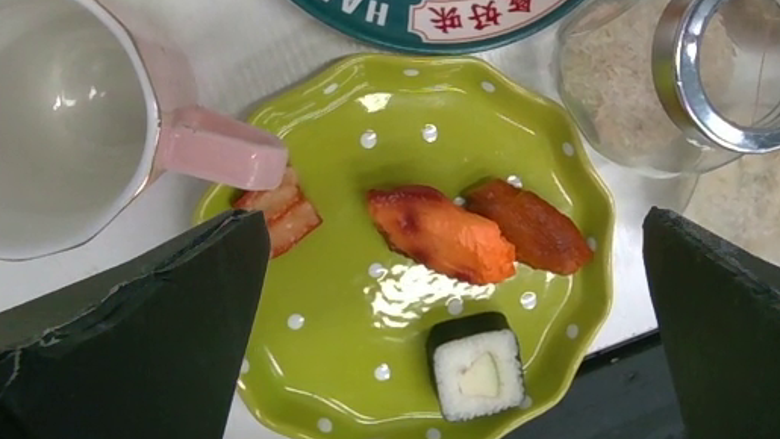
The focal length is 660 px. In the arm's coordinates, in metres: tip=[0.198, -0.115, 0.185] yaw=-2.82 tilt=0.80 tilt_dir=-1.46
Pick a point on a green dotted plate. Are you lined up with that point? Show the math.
Green dotted plate: at (394, 121)
Where the gripper would land if lowered vertically: (383, 151)
Gap right in the picture ≈ 0.005 m
Gap up in the picture ≈ 0.013 m
Picture right, in the arm's axes = (cos(yaw), sin(yaw)) = (cos(-2.82), sin(-2.82)) = (-0.949, -0.316)
Picture up, in the arm's axes = (-sin(yaw), cos(yaw)) = (0.316, -0.949)
Move = gap right · picture right + gap up · picture up = 0.005 · (-0.949, -0.316) + 0.013 · (0.316, -0.949) = (-0.001, -0.014) m
Target = tip + move = (0.198, -0.115) + (-0.001, -0.014) = (0.197, -0.129) m
Distance to move = √((-0.001)² + (-0.014)²) = 0.014 m
Lined up (within 0.02 m)? 0.014 < 0.02, so yes
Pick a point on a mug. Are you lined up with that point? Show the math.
Mug: at (9, 111)
Where the gripper would land if lowered vertically: (383, 151)
Gap right in the picture ≈ -0.146 m
Gap up in the picture ≈ 0.021 m
Picture right, in the arm's axes = (cos(yaw), sin(yaw)) = (cos(-2.82), sin(-2.82)) = (-0.949, -0.316)
Picture up, in the arm's axes = (-sin(yaw), cos(yaw)) = (0.316, -0.949)
Move = gap right · picture right + gap up · picture up = -0.146 · (-0.949, -0.316) + 0.021 · (0.316, -0.949) = (0.145, 0.026) m
Target = tip + move = (0.198, -0.115) + (0.145, 0.026) = (0.343, -0.089) m
Distance to move = √(0.145² + 0.026²) = 0.147 m
Lined up (within 0.02 m)? 0.147 ≥ 0.02, so no
